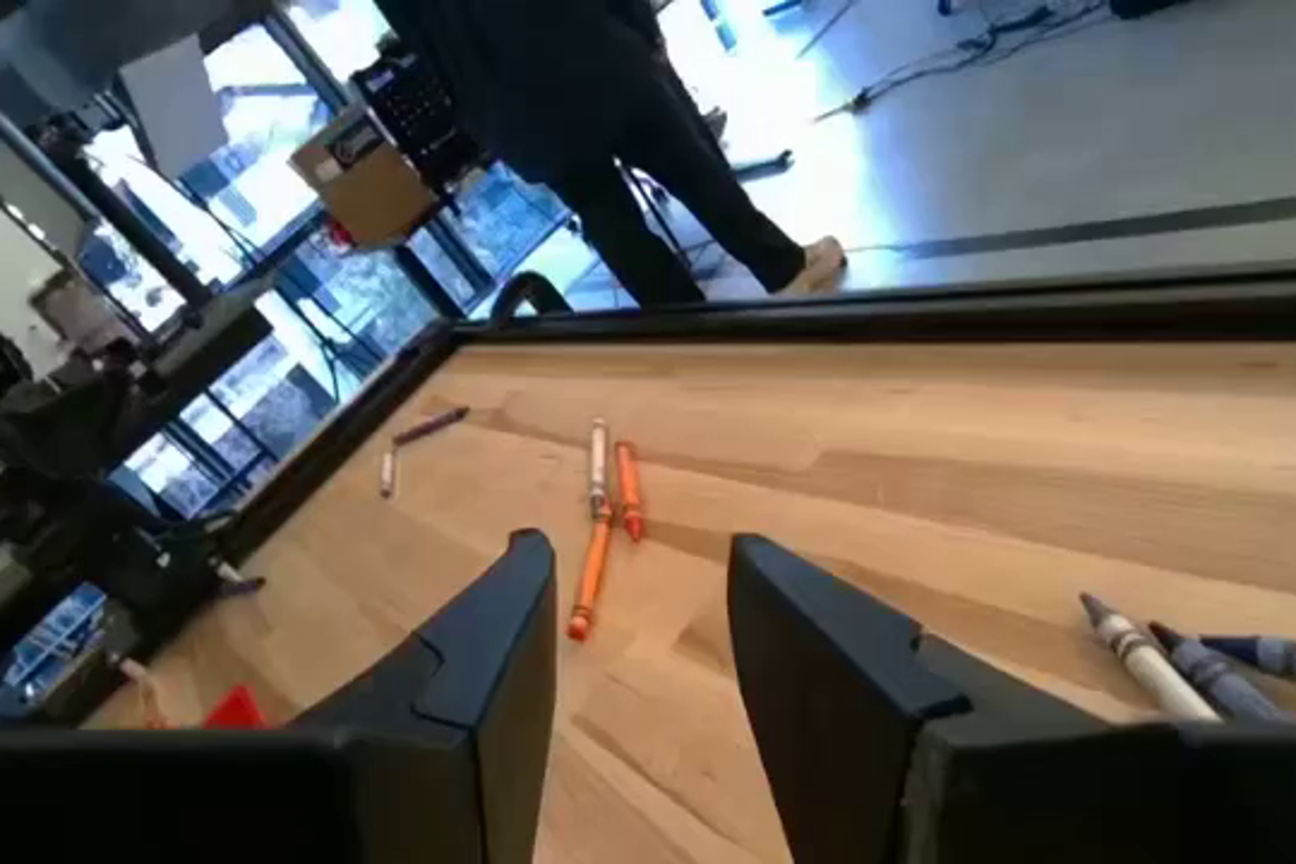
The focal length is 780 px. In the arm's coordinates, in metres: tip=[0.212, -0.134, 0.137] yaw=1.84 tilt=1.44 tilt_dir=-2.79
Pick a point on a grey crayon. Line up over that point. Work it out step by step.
Grey crayon: pixel (1201, 663)
Going straight down, the gripper lands: below the image
Offset right in the image ≈ 0.078 m
Offset up in the image ≈ 0.054 m
Image right, in the arm's axes = (cos(yaw), sin(yaw)) = (cos(1.84), sin(1.84)) = (-0.266, 0.964)
Image up, in the arm's axes = (-sin(yaw), cos(yaw)) = (-0.964, -0.266)
Move = offset right × image right + offset up × image up = 0.078 × (-0.266, 0.964) + 0.054 × (-0.964, -0.266) = (-0.073, 0.061) m
Target = tip + move = (0.212, -0.134) + (-0.073, 0.061) = (0.139, -0.073) m
Length of the move = √((-0.073)² + 0.061²) = 0.095 m
Lined up already (within 0.02 m)? 0.095 ≥ 0.02, so no
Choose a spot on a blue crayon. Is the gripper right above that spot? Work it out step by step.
Blue crayon: pixel (1287, 658)
Going straight down, the gripper lands: below the image
Offset right in the image ≈ 0.094 m
Offset up in the image ≈ 0.050 m
Image right, in the arm's axes = (cos(yaw), sin(yaw)) = (cos(1.84), sin(1.84)) = (-0.266, 0.964)
Image up, in the arm's axes = (-sin(yaw), cos(yaw)) = (-0.964, -0.266)
Move = offset right × image right + offset up × image up = 0.094 × (-0.266, 0.964) + 0.050 × (-0.964, -0.266) = (-0.073, 0.077) m
Target = tip + move = (0.212, -0.134) + (-0.073, 0.077) = (0.139, -0.057) m
Length of the move = √((-0.073)² + 0.077²) = 0.106 m
Lined up (within 0.02 m)? 0.106 ≥ 0.02, so no
